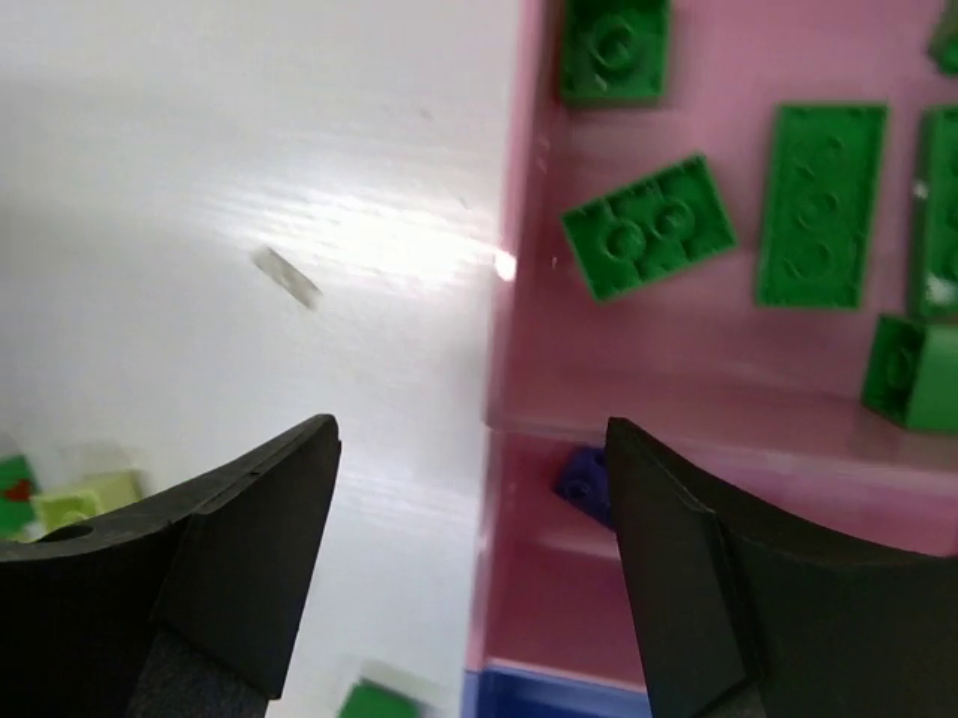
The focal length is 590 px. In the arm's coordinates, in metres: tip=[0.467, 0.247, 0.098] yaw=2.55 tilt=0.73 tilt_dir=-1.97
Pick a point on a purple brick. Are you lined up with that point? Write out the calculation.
Purple brick: pixel (584, 479)
Spot straight below the gripper: (514, 372)
Error right in the picture ~ 0.028 m
Error up in the picture ~ -0.036 m
Picture right, in the arm's axes = (cos(yaw), sin(yaw)) = (cos(2.55), sin(2.55)) = (-0.830, 0.558)
Picture up, in the arm's axes = (-sin(yaw), cos(yaw)) = (-0.558, -0.830)
Move = error right * picture right + error up * picture up = 0.028 * (-0.830, 0.558) + (-0.036) * (-0.558, -0.830) = (-0.003, 0.046) m
Goal = tip + move = (0.467, 0.247) + (-0.003, 0.046) = (0.464, 0.293) m
Distance to move = sqrt((-0.003)**2 + 0.046**2) = 0.046 m
Lined up (within 0.02 m)? 0.046 >= 0.02, so no
